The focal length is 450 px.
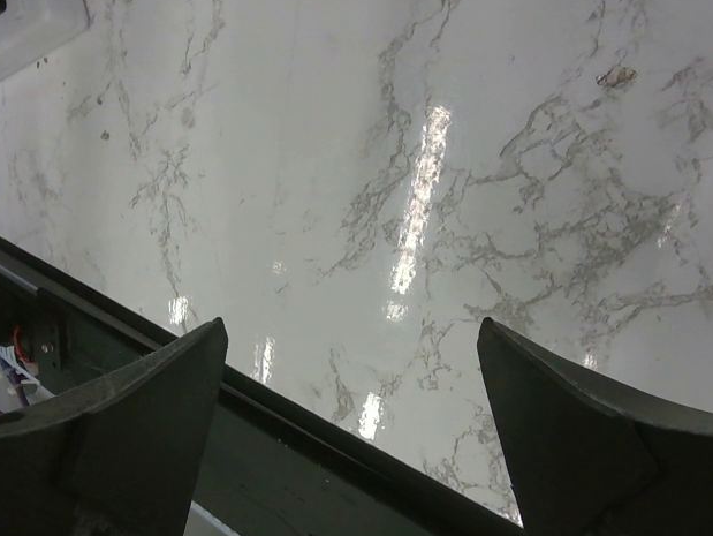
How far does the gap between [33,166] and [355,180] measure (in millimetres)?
332

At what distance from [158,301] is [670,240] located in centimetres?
33.8

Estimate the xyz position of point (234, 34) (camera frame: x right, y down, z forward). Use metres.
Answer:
(-0.071, -0.137, 0.262)

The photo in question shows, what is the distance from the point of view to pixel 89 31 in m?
0.323

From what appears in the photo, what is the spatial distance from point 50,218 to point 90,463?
0.418 metres

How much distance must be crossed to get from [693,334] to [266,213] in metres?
0.227

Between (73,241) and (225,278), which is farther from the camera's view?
(73,241)

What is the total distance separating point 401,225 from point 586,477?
17.0cm

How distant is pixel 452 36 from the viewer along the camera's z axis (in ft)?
0.669

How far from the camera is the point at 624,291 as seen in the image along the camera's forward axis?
7.64 inches

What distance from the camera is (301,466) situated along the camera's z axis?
0.319 m

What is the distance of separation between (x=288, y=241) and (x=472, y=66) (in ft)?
0.467

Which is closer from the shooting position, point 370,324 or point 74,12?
point 370,324

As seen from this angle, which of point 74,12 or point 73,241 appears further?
point 73,241

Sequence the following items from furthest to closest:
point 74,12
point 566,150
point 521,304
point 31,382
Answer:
point 31,382 → point 74,12 → point 521,304 → point 566,150

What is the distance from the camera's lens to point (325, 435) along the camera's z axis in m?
0.308

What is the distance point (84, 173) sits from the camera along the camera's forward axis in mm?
366

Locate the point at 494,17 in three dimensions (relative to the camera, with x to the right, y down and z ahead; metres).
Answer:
(0.060, -0.108, 0.194)

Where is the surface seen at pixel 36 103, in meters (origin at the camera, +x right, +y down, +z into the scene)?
(-0.270, -0.139, 0.376)

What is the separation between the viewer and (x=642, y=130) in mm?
178

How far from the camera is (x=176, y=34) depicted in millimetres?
283

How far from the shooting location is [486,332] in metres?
0.143

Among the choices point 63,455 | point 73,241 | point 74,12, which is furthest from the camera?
point 73,241
